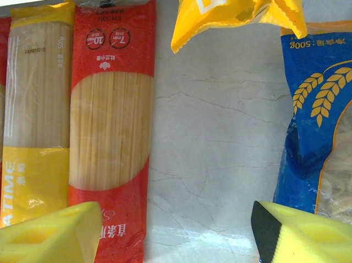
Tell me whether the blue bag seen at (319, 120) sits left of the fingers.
no

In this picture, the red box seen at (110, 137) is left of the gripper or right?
To line up with the red box seen at (110, 137), the gripper must shift left.

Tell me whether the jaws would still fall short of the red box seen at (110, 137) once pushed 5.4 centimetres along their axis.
yes

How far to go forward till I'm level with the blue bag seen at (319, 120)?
For the fingertips to be even with the blue bag seen at (319, 120), the arm must advance 7.3 centimetres.

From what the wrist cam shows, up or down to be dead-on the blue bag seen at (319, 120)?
To face the blue bag seen at (319, 120) head-on, the arm should shift in its camera frame up.

